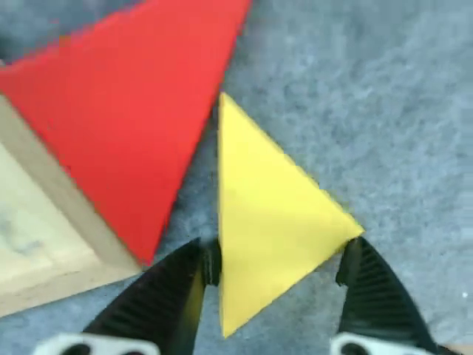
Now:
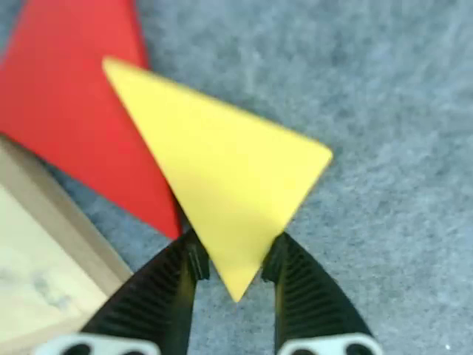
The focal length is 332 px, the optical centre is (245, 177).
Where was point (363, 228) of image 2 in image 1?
[380, 147]
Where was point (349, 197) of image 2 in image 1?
[365, 104]
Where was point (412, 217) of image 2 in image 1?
[439, 131]
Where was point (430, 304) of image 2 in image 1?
[452, 242]
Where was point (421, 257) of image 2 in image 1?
[447, 183]
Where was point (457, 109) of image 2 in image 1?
out of view
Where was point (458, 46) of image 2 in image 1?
out of view
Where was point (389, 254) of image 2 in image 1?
[409, 180]
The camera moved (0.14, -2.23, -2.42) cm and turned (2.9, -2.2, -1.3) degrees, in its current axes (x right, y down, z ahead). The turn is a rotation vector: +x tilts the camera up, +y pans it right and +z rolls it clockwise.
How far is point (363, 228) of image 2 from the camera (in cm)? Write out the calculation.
In image 1: (380, 147)
Lens distortion: small
Corrected for the turn = (380, 147) rotated by (-2.9, 2.2, 1.3) degrees = (395, 167)
Shift in y = 167 - 228 = -61 px
Pixels from centre = 167 - 177 = -10 px
Depth = (focal length · move down - pixels from centre · move ahead) / shift = (332 · (-2.23) - (-10) · (-2.42)) / (-61) = (-740.36 - 24.2) / (-61) = -764.56 / (-61) = 12.5 cm
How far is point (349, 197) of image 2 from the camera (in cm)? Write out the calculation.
In image 1: (365, 104)
Lens distortion: small
Corrected for the turn = (365, 104) rotated by (-2.9, 2.2, 1.3) degrees = (380, 123)
Shift in y = 123 - 197 = -74 px
Pixels from centre = 123 - 177 = -54 px
Depth = (focal length · move down - pixels from centre · move ahead) / shift = (332 · (-2.23) - (-54) · (-2.42)) / (-74) = (-740.36 - 130.68) / (-74) = -871.04 / (-74) = 11.8 cm
